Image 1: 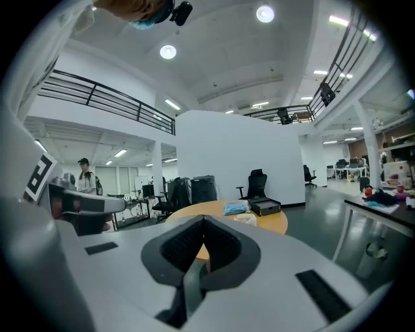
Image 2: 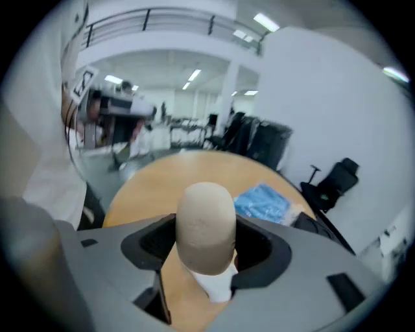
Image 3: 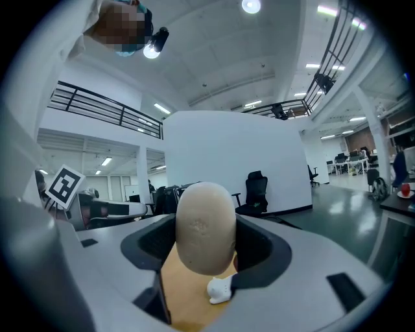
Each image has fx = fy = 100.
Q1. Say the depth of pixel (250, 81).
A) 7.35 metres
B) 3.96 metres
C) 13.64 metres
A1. B) 3.96 metres

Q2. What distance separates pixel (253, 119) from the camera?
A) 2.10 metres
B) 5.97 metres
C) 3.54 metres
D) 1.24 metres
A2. A) 2.10 metres

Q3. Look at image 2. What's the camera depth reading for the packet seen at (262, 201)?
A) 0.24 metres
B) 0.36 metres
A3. B) 0.36 metres

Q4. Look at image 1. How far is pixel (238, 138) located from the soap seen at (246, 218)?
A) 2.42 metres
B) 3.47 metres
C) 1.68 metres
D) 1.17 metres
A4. A) 2.42 metres

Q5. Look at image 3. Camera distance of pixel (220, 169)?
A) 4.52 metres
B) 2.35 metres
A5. B) 2.35 metres

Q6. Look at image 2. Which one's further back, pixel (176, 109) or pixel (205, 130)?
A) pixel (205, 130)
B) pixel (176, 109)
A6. B) pixel (176, 109)

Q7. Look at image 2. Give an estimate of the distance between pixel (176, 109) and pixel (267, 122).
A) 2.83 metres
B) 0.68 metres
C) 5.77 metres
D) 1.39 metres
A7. C) 5.77 metres

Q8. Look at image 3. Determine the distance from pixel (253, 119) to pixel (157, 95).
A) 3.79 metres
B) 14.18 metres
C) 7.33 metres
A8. A) 3.79 metres

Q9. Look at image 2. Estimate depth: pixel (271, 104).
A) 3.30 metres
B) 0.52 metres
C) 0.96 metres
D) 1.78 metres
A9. D) 1.78 metres

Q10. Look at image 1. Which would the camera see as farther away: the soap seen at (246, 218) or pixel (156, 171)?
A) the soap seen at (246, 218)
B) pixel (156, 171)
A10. B) pixel (156, 171)

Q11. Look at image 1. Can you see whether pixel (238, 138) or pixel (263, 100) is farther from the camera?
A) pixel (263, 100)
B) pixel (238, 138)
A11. A) pixel (263, 100)

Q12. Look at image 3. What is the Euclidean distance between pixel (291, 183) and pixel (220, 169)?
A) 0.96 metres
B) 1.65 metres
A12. B) 1.65 metres

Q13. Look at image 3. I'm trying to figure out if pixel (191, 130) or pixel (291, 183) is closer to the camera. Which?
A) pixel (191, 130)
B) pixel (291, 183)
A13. B) pixel (291, 183)

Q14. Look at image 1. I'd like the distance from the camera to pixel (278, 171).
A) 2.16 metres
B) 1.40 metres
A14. A) 2.16 metres

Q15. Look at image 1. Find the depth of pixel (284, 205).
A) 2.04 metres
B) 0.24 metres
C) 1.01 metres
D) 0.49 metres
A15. A) 2.04 metres

